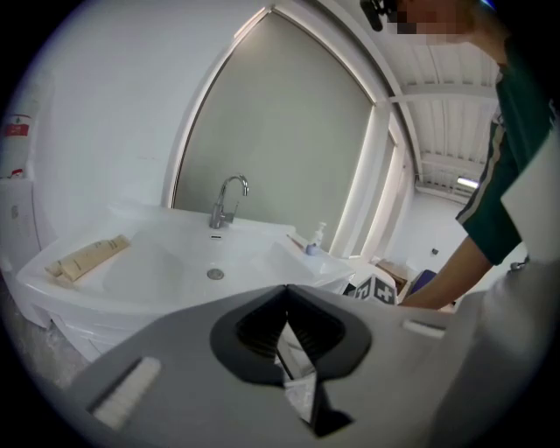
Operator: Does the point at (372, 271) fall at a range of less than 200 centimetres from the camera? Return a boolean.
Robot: True
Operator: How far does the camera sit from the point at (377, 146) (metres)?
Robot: 1.177 metres
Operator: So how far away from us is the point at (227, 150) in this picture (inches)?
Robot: 25.9 inches
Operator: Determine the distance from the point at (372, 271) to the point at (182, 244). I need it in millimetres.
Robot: 1773 millimetres
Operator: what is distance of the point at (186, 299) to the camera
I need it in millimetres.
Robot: 319 millimetres
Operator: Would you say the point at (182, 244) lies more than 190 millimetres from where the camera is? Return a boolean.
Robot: True
